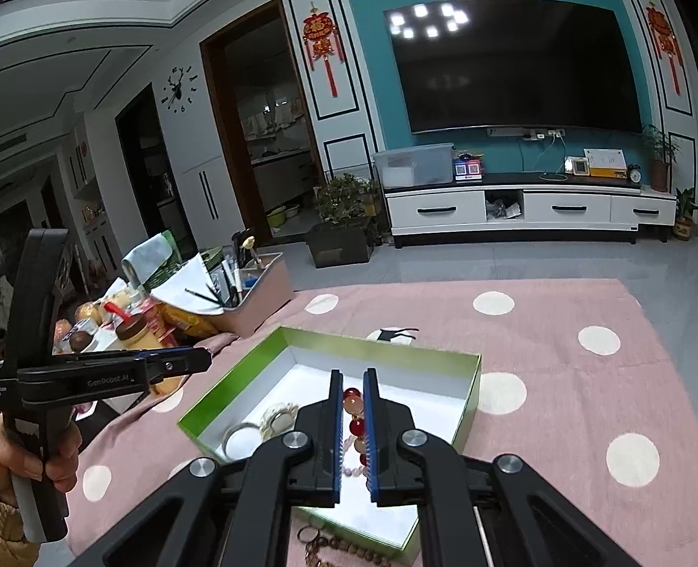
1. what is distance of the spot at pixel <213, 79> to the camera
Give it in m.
roughly 2.13 metres
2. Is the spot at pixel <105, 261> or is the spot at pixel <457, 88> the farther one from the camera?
the spot at pixel <105, 261>
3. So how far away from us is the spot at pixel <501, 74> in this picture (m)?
roughly 1.43 metres
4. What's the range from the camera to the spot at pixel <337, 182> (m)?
roughly 2.01 metres
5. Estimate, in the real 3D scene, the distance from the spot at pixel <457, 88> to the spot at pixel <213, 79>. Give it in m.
roughly 2.04 metres
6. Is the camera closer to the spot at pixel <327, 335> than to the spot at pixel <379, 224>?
yes
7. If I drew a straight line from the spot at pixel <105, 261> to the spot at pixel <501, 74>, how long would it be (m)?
roughly 4.64 metres
